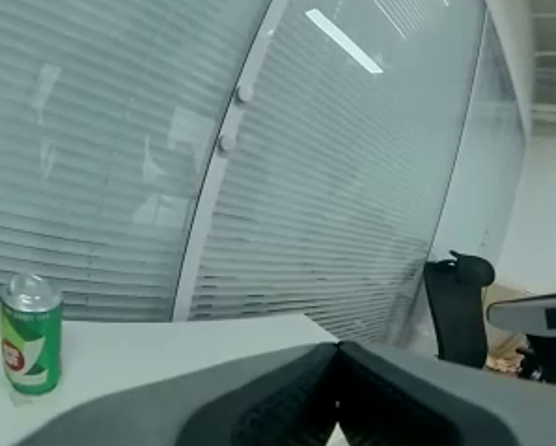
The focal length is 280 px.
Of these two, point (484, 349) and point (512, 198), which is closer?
point (484, 349)

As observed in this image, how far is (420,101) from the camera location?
2.832ft

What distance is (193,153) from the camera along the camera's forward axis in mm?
502

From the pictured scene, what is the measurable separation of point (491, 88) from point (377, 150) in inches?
49.78

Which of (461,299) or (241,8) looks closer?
(241,8)

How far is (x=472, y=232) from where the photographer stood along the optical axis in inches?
62.70

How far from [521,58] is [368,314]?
8.349ft

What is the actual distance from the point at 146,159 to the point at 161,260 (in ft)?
0.597

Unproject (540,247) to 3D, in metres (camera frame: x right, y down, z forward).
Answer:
(2.867, 0.314, 2.280)

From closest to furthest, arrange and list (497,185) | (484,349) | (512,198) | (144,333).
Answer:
(144,333)
(484,349)
(497,185)
(512,198)

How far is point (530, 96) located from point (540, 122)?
0.574 metres

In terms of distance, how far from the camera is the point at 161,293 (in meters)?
0.534

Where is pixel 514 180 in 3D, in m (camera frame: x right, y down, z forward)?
(2.378, -0.429, 2.209)

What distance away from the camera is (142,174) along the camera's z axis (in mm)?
464

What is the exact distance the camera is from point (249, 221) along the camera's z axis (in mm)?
599

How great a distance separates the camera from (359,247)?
2.804ft

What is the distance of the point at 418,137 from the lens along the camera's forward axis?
91.0 cm

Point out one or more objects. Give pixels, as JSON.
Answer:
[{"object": "green can", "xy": [30, 338]}]
